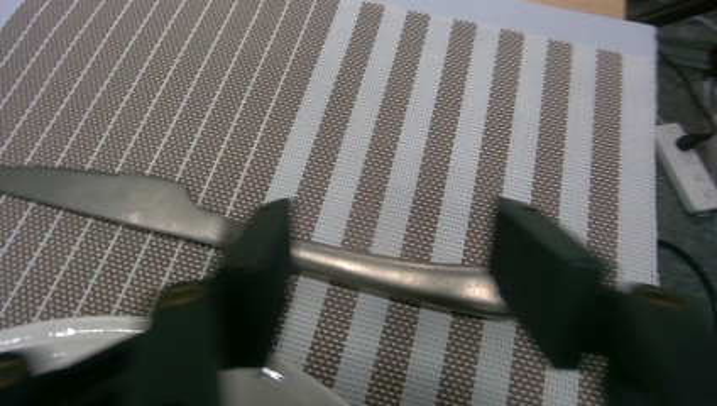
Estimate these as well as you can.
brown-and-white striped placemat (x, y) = column 423, row 102
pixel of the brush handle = No brush handle visible
